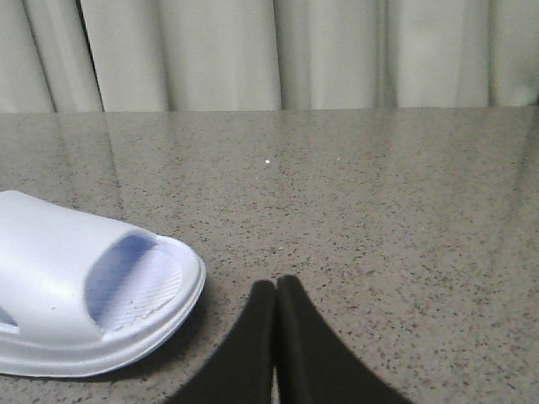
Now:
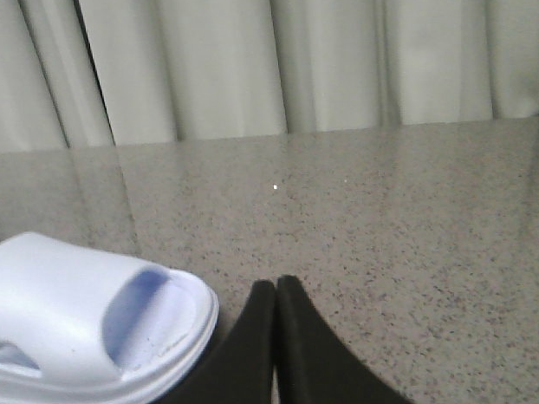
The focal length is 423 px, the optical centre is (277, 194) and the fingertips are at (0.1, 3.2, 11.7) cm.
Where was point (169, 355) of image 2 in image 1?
[152, 317]
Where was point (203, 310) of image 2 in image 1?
[190, 277]
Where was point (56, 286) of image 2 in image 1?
[38, 244]
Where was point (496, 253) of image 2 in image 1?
[485, 236]
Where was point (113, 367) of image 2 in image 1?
[95, 327]
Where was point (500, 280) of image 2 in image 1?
[488, 262]
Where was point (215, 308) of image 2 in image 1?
[202, 275]
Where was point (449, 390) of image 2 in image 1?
[432, 365]
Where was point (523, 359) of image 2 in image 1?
[507, 339]
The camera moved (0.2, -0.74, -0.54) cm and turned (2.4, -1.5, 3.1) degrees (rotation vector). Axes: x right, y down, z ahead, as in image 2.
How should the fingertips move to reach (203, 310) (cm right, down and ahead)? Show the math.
Match in image 1: (190, 277)
Lens distortion: small
Corrected for the turn = (190, 277) rotated by (-2.4, 1.5, -3.1) degrees = (206, 299)
Disparity in y = 299 - 310 = -11 px
Pixels from centre = 299 - 194 = 105 px
Depth = (focal length · move down - pixels from centre · move ahead) / disparity = (423 · (-0.74) - 105 · (-0.54)) / (-11) = (-313.02 - (-56.7)) / (-11) = -256.32 / (-11) = 23.3 cm
Right of the camera = (x - centre x) · depth / focal length = (203 - 277) · 23.3 / 423 = -4.1 cm
Down from the camera = (y - centre y) · depth / focal length = (310 - 194) · 23.3 / 423 = 6.4 cm
Offset = (right, down, depth) - fingertips = (-4.1, 6.4, 23.3) - (0.1, 3.2, 11.7) = (-4.2, 3.2, 11.6) cm
Would closing now pinch that exact spot? no
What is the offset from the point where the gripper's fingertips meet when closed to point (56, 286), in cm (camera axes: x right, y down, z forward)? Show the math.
Match in image 1: (38, 244)
Lens distortion: small
Corrected for the turn = (38, 244) rotated by (-2.4, 1.5, -3.1) degrees = (54, 274)
Disparity in y = 274 - 286 = -12 px
Pixels from centre = 274 - 194 = 80 px
Depth = (focal length · move down - pixels from centre · move ahead) / disparity = (423 · (-0.74) - 80 · (-0.54)) / (-12) = (-313.02 - (-43.2)) / (-12) = -269.82 / (-12) = 22.5 cm
Right of the camera ≈ -11.6 cm
Down from the camera ≈ 4.8 cm
Offset = (right, down, depth) - fingertips = (-11.6, 4.8, 22.5) - (0.1, 3.2, 11.7) = (-11.7, 1.6, 10.8) cm
Would closing now pinch that exact spot? no
